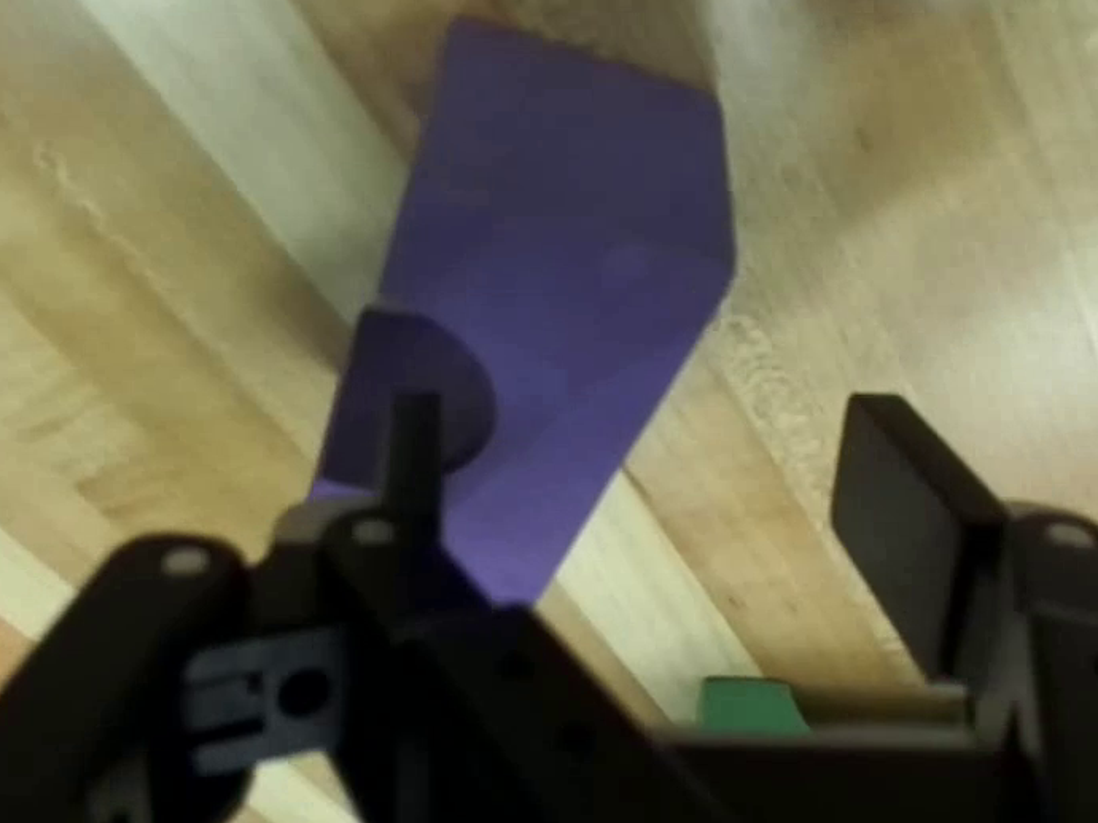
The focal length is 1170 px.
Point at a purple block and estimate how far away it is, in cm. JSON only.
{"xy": [576, 180], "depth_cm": 13.1}
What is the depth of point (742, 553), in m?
0.223
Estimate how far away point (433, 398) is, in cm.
15.0
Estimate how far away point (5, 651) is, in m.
0.293
